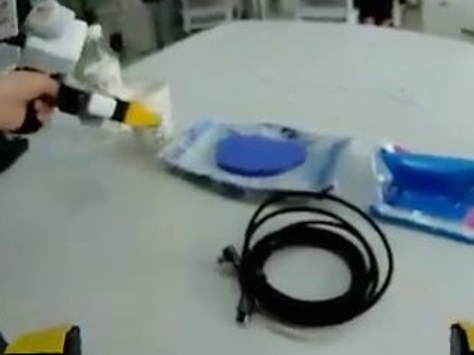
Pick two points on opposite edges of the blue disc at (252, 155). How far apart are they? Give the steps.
Actual span ≈ 10.2 cm
Endpoints: (216, 155), (305, 155)
Span in the image = 305 - 216 = 89 px
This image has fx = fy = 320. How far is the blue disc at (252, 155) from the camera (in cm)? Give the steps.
Distance = focal length * actual span / span in the image = 320 * 10.2 / 89 = 36.7 cm
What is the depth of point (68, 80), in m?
0.273
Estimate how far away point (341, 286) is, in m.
0.229
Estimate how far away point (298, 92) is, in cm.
51.0
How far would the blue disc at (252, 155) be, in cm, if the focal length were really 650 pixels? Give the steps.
Distance = focal length * actual span / span in the image = 650 * 10.2 / 89 = 74.5 cm
